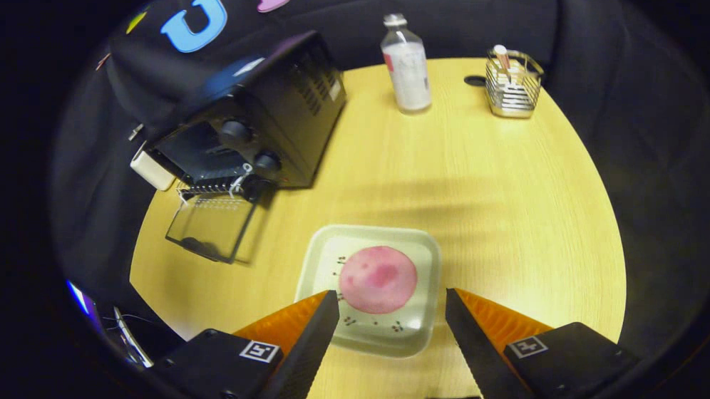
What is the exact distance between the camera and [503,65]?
0.244m

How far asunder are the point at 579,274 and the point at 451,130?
28.8cm

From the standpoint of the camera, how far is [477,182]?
0.255 m

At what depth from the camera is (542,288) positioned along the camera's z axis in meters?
0.162

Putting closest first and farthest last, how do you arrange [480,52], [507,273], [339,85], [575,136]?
[507,273] < [575,136] < [339,85] < [480,52]

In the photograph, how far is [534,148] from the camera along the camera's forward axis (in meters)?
0.244

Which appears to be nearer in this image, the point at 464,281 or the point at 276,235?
the point at 464,281

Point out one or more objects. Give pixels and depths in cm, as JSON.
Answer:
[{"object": "toaster oven", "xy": [261, 127], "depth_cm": 23.3}, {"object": "pink patty", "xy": [378, 278], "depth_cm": 22.9}]

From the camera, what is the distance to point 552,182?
211 millimetres

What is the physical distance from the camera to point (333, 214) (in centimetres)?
31.3

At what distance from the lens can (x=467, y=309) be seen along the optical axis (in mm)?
102

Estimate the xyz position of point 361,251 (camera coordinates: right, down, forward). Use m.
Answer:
(0.006, 0.066, 0.257)

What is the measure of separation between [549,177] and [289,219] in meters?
0.366

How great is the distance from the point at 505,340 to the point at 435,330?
0.151 meters

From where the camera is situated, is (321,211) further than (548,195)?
Yes

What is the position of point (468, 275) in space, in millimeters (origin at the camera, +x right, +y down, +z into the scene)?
(114, 90, 206)

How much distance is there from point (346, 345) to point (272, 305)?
0.402ft

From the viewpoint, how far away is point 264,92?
218mm
